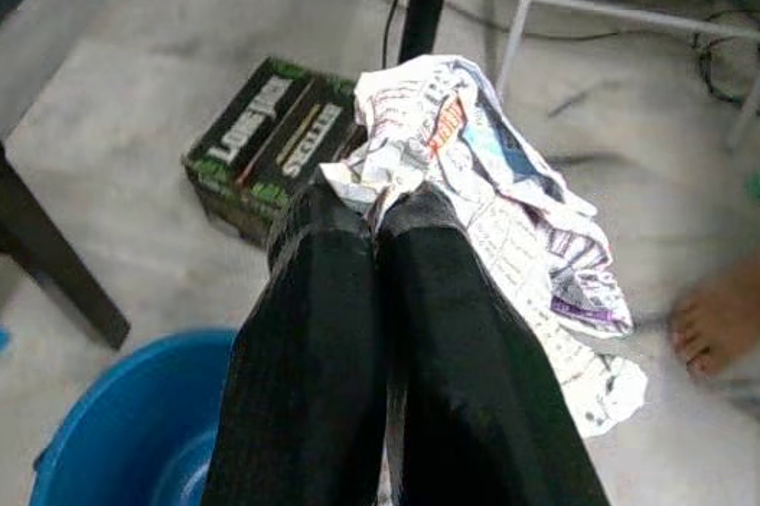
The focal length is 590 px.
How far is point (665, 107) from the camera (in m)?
0.983
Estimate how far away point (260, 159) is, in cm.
76.0
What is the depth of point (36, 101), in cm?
99.1
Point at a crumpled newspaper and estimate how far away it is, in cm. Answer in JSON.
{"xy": [492, 203], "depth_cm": 12.3}
